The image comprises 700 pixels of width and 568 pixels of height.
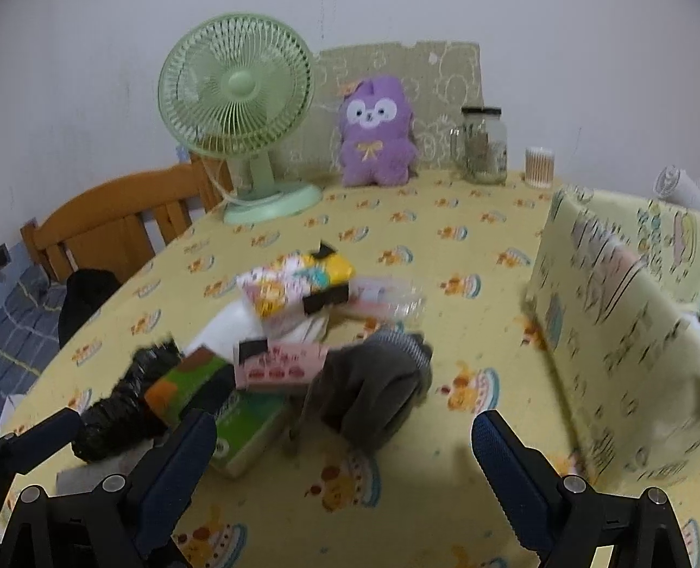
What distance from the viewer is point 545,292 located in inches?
7.51

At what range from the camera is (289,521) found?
12.3cm

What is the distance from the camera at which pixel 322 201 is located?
539 mm

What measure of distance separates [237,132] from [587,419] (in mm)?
463

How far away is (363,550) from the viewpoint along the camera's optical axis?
107 mm

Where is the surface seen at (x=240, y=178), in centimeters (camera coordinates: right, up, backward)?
(-24.7, 24.6, -71.6)

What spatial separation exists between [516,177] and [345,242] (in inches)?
16.82

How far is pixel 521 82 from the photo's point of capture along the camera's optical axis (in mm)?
522

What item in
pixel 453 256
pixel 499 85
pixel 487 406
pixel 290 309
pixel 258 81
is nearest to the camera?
pixel 487 406

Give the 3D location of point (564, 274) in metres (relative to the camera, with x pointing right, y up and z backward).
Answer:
(0.119, 0.008, -0.159)

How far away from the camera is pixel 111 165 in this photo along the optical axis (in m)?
0.70

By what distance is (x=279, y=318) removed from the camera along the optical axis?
20.4 centimetres

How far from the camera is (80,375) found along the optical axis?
0.751 feet

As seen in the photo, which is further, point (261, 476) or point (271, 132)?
point (271, 132)

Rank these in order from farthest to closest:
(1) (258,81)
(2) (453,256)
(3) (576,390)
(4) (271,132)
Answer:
(4) (271,132), (1) (258,81), (2) (453,256), (3) (576,390)

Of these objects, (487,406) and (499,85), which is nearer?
(487,406)

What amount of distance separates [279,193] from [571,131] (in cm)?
61.4

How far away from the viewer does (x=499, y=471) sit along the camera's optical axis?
0.277ft

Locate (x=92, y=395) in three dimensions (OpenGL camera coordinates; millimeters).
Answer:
(-216, -86, -206)

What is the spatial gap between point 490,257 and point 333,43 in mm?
534

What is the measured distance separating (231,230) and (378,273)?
279 millimetres

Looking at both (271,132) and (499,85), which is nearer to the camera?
(271,132)

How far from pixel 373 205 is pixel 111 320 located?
38.2cm
